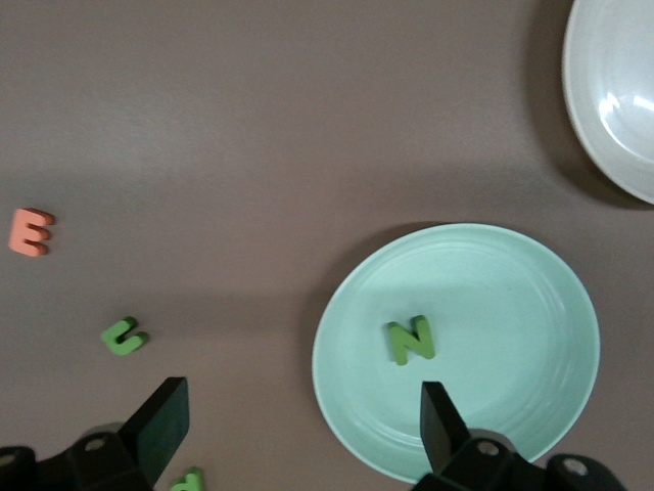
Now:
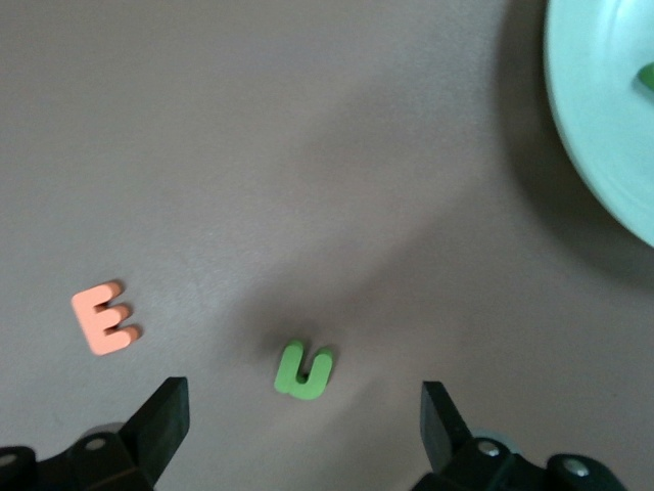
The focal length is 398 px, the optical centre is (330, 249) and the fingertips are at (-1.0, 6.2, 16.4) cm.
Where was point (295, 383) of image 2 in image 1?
[113, 341]
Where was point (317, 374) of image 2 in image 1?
[129, 344]
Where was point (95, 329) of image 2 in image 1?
[19, 235]
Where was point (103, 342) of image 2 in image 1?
[19, 244]
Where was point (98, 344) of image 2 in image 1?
[15, 244]
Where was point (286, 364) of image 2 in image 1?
[115, 328]
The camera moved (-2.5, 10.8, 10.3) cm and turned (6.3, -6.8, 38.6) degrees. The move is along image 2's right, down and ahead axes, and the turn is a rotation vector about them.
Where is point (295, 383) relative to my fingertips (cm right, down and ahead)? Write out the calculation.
In image 1: (113, 341)
Lens distortion: small
With the camera's turn undone = (113, 341) rotated by (-6.3, 6.8, -38.6) degrees = (276, 483)
Disparity in y = 483 − 383 = 100 px
Pixels from centre = 483 − 249 = 234 px
Depth = (focal length × move down − pixels from centre × move ahead) ÷ disparity = (398 × 10.8 − 234 × 10.3) ÷ 100 = (4298.4 − 2410.2) ÷ 100 = 1888.2 ÷ 100 = 18.9 cm
Right of the camera = (x − centre x) × depth ÷ focal length = (295 − 330) × 18.9 ÷ 398 = -1.7 cm
Down from the camera = (y − centre y) × depth ÷ focal length = (383 − 249) × 18.9 ÷ 398 = 6.4 cm
From the fingertips = (right, down, depth) − fingertips = (-1.7, 6.4, 18.9) − (-1.0, 6.2, 16.4) = (-0.7, 0.2, 2.5) cm
Between the fingers? no
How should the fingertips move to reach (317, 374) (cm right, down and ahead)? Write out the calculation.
In image 1: (129, 344)
Lens distortion: small
With the camera's turn undone = (129, 344) rotated by (-6.3, 6.8, -38.6) degrees = (290, 476)
Disparity in y = 476 − 374 = 102 px
Pixels from centre = 476 − 249 = 227 px
Depth = (focal length × move down − pixels from centre × move ahead) ÷ disparity = (398 × 10.8 − 227 × 10.3) ÷ 102 = (4298.4 − 2338.1) ÷ 102 = 1960.3 ÷ 102 = 19.2 cm
Right of the camera = (x − centre x) × depth ÷ focal length = (317 − 330) × 19.2 ÷ 398 = -0.6 cm
Down from the camera = (y − centre y) × depth ÷ focal length = (374 − 249) × 19.2 ÷ 398 = 6.0 cm
From the fingertips = (right, down, depth) − fingertips = (-0.6, 6.0, 19.2) − (-1.0, 6.2, 16.4) = (0.4, -0.2, 2.8) cm
Between the fingers? no
